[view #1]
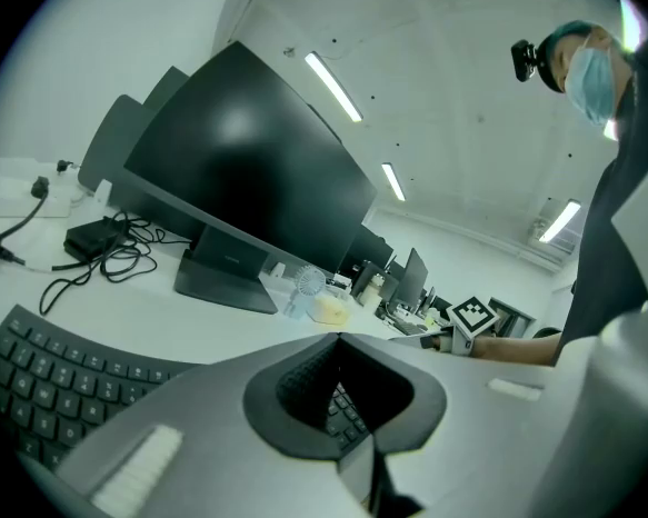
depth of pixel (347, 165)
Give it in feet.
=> ~1.3 ft
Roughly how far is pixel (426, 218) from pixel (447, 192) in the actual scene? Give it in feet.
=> ~3.1 ft
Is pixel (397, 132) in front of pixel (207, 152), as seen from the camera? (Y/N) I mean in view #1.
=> N
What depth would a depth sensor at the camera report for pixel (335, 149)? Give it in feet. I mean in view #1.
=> ~1.2 ft
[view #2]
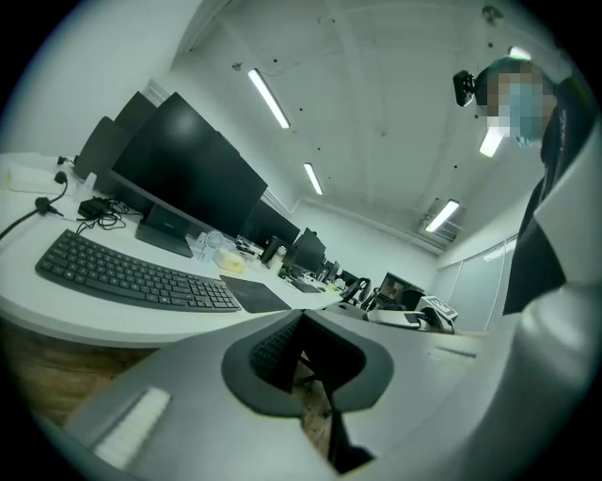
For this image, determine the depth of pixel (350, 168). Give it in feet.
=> ~10.7 ft
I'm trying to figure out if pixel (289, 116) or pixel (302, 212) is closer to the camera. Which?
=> pixel (289, 116)
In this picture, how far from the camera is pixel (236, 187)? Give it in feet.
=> ~1.8 ft
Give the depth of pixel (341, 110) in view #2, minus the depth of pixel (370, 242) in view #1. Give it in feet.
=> 2.5 ft
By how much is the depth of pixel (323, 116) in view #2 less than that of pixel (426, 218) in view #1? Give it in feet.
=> 5.4 ft
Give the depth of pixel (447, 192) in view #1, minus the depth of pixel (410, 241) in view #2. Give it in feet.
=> -2.0 ft
